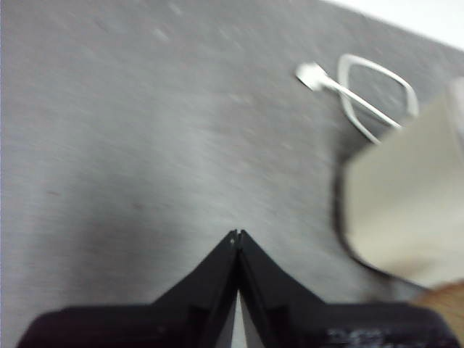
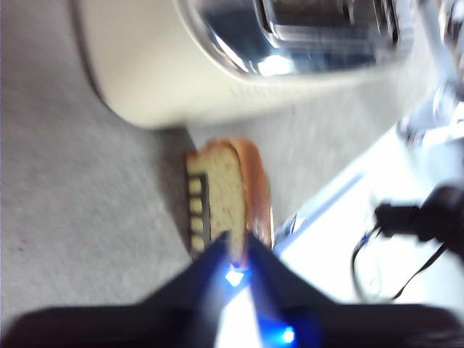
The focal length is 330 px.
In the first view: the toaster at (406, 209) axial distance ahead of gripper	162 millimeters.
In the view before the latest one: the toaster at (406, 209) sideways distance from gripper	Right 157 millimeters.
